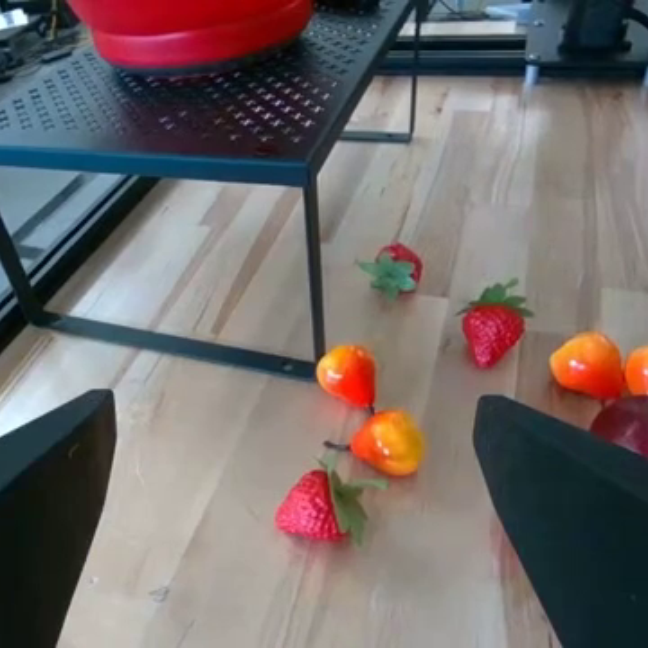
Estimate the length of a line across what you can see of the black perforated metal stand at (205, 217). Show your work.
True size ≈ 17.3 cm
Endpoints: (180, 79), (232, 364)
Apparent size = sqrt((232 - 180)^2 + (364 - 79)^2) = 290 px
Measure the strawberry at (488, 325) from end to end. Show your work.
True size ≈ 3.7 cm
Endpoints: (466, 336), (527, 309)
Apparent size = sqrt((527 - 466)^2 + (336 - 309)^2) = 67 px
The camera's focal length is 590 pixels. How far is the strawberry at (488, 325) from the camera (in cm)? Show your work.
Distance = focal length * true size / apparent size = 590 * 3.7 / 67 = 32.6 cm
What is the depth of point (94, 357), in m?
0.380
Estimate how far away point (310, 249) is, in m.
0.285
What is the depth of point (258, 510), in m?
0.283
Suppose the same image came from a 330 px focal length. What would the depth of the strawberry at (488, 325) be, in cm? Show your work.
Distance = focal length * true size / apparent size = 330 * 3.7 / 67 = 18.2 cm
